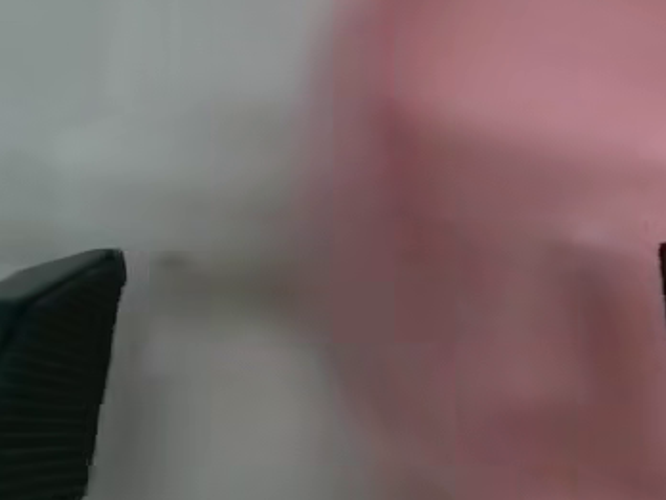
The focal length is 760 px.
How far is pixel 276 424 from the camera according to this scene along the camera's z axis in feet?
0.396

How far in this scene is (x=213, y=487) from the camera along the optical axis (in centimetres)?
11.4

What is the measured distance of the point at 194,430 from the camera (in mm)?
117

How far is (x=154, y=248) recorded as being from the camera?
0.418 ft

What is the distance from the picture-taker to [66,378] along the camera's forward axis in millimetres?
81

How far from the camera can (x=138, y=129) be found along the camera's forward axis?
0.437ft

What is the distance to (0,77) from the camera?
0.426ft

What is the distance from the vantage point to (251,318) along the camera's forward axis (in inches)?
4.92

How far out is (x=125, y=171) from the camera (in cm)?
13.1
